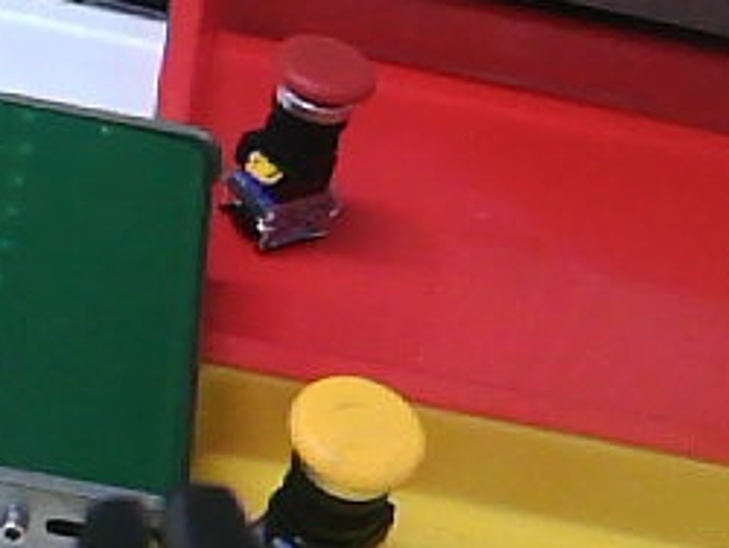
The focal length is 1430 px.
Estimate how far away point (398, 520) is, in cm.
45.5
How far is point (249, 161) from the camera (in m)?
0.525
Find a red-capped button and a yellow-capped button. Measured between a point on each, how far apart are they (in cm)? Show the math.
Red-capped button: at (325, 71), depth ≈ 50.3 cm
Yellow-capped button: at (357, 435), depth ≈ 38.1 cm
Gap in the image plane ≈ 10.9 cm
Depth gap = 50.3 − 38.1 = 12.2 cm
Total distance = √(gap in the image plane² + depth gap²) = √(10.9² + 12.2²) = 16.4 cm
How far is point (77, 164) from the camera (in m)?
0.449
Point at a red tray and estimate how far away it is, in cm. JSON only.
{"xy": [642, 240], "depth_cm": 58.8}
